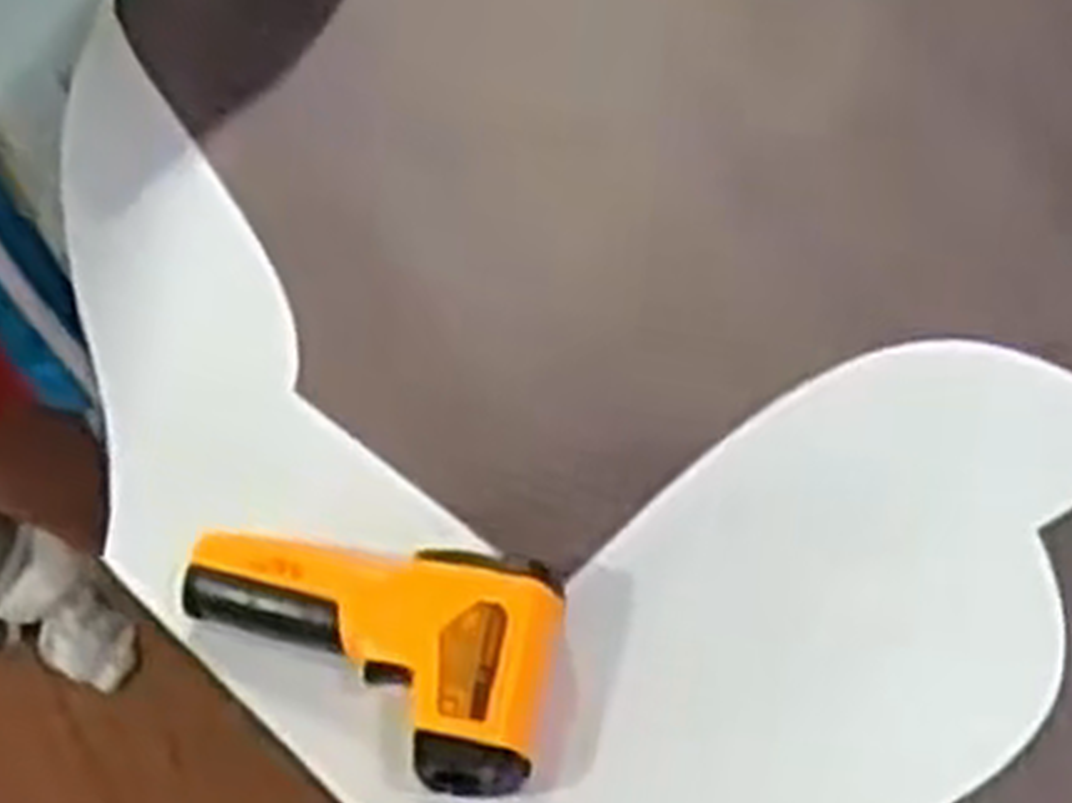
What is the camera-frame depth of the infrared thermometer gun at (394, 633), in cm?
67.6
